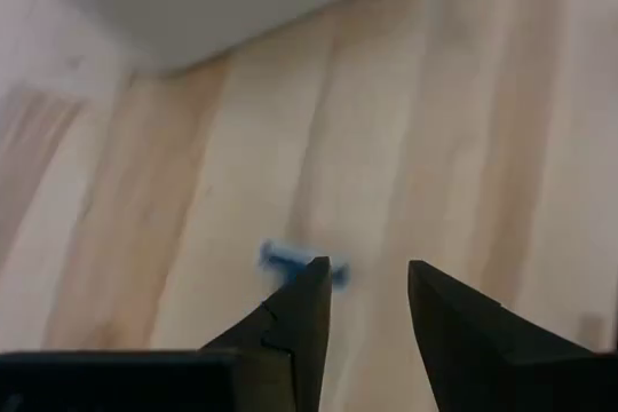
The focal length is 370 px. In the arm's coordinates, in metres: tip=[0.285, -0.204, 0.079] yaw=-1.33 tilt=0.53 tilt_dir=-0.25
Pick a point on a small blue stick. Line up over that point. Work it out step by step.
Small blue stick: pixel (291, 258)
Going straight down, the gripper lands at: (320, 265)
Offset right in the image ≈ -0.015 m
Offset up in the image ≈ 0.004 m
Image right, in the arm's axes = (cos(yaw), sin(yaw)) = (cos(-1.33), sin(-1.33)) = (0.238, -0.971)
Image up, in the arm's axes = (-sin(yaw), cos(yaw)) = (0.971, 0.238)
Move = offset right × image right + offset up × image up = -0.015 × (0.238, -0.971) + 0.004 × (0.971, 0.238) = (0.000, 0.016) m
New position = tip + move = (0.285, -0.204) + (0.000, 0.016) = (0.285, -0.188) m
Distance to move = √(0.000² + 0.016²) = 0.016 m
Lined up already (within 0.02 m)? 0.016 < 0.02, so yes
